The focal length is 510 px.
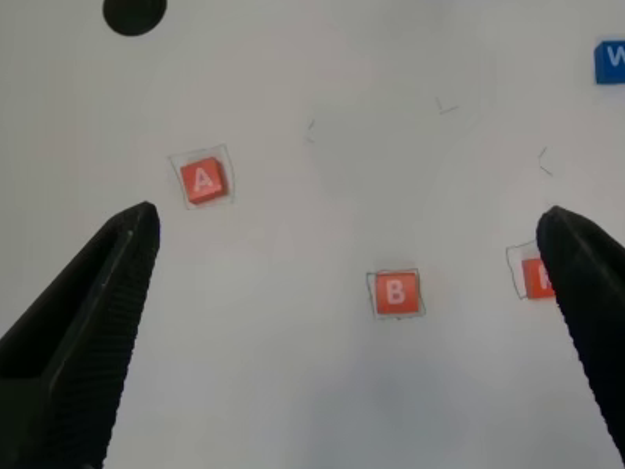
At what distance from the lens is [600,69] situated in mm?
396

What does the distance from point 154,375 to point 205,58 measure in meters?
0.268

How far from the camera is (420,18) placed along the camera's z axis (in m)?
0.424

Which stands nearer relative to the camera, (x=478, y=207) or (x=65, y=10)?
(x=478, y=207)

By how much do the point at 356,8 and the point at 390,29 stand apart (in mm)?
35

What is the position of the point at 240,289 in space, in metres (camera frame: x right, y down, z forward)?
(-0.058, 0.044, 0.404)

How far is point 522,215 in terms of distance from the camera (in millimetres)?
396

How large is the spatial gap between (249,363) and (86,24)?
1.084 feet

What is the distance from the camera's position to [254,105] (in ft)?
1.393

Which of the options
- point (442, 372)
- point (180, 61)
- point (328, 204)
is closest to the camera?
point (442, 372)

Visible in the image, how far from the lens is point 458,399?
0.380m

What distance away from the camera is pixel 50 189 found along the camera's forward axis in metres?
0.429

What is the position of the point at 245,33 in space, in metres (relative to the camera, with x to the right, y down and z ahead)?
(-0.058, -0.172, 0.434)

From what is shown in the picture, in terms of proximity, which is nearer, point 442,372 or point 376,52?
point 442,372

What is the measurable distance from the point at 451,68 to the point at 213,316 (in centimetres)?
27.9

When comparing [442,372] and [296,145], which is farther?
[296,145]

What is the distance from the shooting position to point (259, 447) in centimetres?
38.5

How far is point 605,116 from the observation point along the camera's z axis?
402 mm

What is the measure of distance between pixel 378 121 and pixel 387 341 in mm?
176

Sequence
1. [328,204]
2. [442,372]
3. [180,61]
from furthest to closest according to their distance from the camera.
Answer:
[180,61] → [328,204] → [442,372]

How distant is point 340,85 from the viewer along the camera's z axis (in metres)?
0.421

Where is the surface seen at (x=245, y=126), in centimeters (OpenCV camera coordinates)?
(-5.6, -9.0, 42.3)

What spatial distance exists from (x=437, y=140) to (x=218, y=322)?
228 mm
